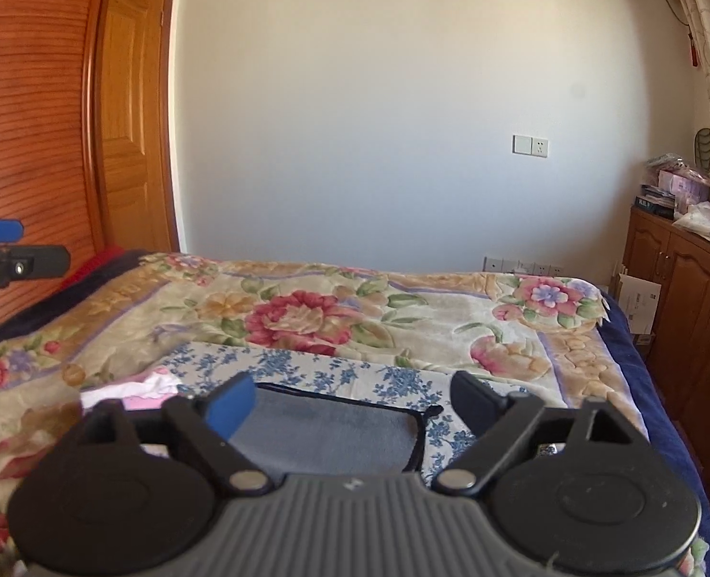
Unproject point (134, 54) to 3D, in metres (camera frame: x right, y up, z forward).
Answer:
(-1.122, 1.199, 1.243)

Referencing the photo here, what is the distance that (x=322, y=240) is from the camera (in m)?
1.73

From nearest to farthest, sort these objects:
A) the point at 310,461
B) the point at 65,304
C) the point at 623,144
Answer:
the point at 310,461, the point at 65,304, the point at 623,144

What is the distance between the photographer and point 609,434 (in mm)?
66

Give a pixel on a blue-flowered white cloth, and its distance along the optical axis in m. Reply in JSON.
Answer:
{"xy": [304, 366], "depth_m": 0.570}

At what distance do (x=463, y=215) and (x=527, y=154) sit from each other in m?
0.41

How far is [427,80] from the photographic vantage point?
132.0 cm

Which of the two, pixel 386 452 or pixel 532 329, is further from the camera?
pixel 532 329

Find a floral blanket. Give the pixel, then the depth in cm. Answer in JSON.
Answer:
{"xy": [400, 314], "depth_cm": 77.7}

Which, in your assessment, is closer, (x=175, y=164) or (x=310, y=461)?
(x=310, y=461)

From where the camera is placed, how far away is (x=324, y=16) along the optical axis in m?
1.28

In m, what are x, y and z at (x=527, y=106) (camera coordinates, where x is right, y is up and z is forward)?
(0.741, 0.787, 1.253)

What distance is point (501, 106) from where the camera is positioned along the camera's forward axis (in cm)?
128.5

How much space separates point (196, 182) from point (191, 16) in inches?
39.83

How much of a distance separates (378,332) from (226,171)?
141.0 centimetres

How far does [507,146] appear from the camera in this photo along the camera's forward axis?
1.35 meters

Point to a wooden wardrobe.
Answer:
(27, 122)

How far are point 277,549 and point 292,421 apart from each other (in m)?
0.43

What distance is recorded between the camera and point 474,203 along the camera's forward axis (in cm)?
148.3

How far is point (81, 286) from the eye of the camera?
74.4cm
